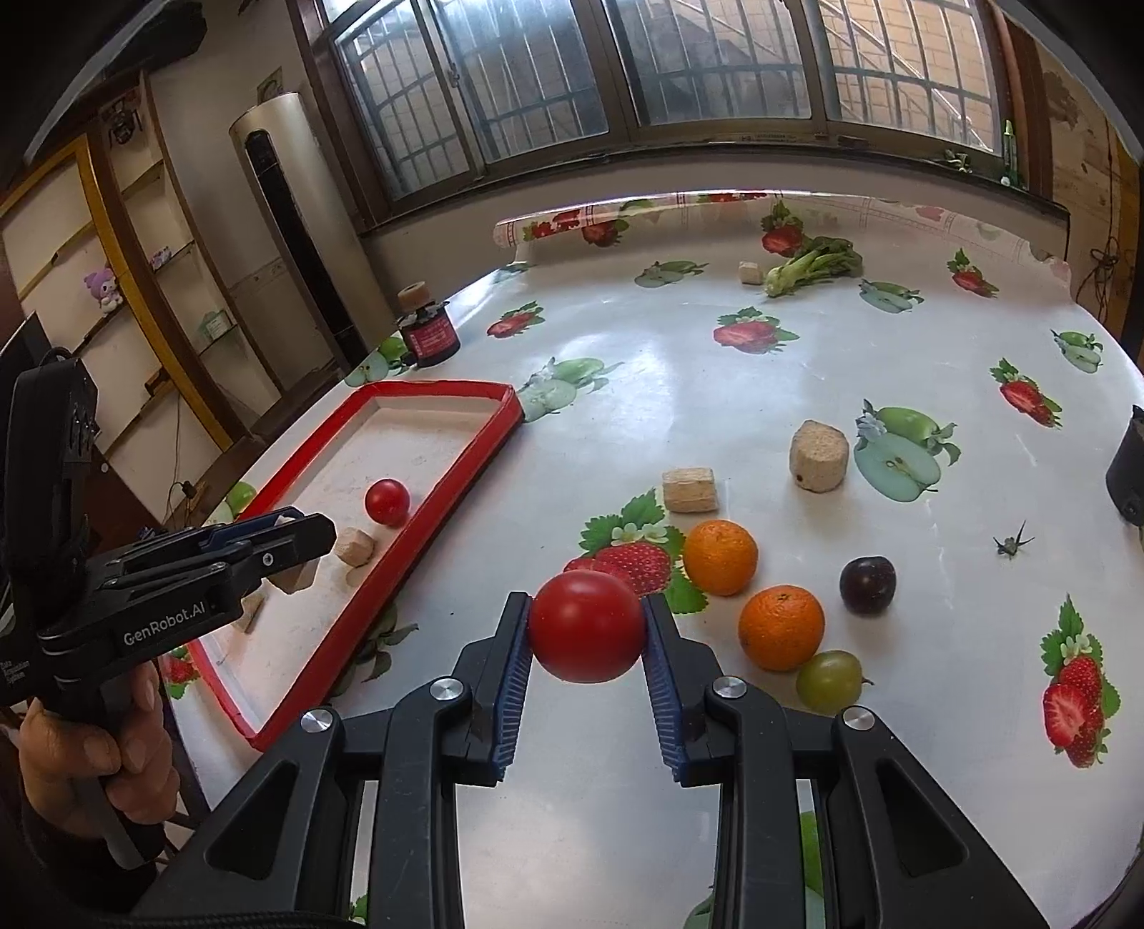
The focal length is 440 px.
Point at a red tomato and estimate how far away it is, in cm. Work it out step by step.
Location: (587, 627)
Edges: (528, 626), (645, 626)
Size in the image = 645 − 528 = 117 px
Physical size ≈ 2.8 cm
Depth = focal length × physical size ÷ size in the image = 440 × 2.8 ÷ 117 = 10.5 cm
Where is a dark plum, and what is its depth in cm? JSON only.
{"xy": [867, 584], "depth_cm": 15.8}
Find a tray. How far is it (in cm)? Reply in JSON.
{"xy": [458, 465], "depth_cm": 26.9}
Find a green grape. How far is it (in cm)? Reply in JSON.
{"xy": [830, 681], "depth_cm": 13.7}
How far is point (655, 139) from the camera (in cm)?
105.8
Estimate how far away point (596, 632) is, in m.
0.098
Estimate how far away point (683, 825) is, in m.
0.130
